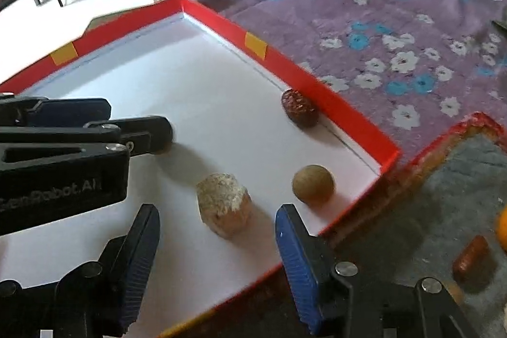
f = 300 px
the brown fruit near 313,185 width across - 2.1 centimeters
